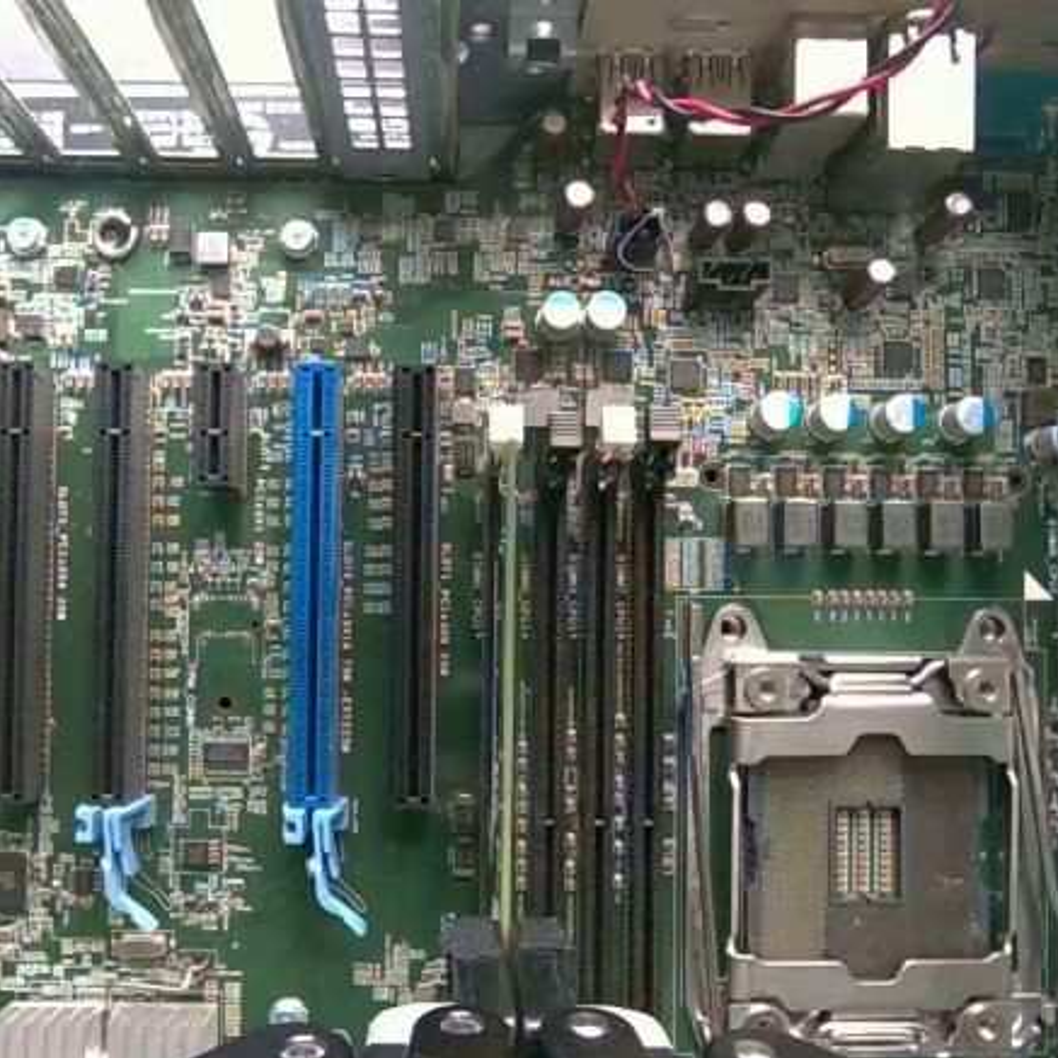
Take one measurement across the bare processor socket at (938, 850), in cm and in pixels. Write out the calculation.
Actual span ≈ 7.0 cm
Edge pixels: (728, 849), (1055, 852)
Apparent span = sqrt((1055 - 728)^2 + (852 - 849)^2) = 327 px
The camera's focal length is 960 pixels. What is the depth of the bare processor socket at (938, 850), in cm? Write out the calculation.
Distance from the camera = focal length * actual span / apparent span = 960 * 7.0 / 327 = 20.6 cm
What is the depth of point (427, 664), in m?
0.198
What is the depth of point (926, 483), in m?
0.204
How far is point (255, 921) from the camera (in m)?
0.199
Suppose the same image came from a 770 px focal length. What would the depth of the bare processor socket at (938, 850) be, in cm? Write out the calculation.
Distance from the camera = focal length * actual span / apparent span = 770 * 7.0 / 327 = 16.5 cm
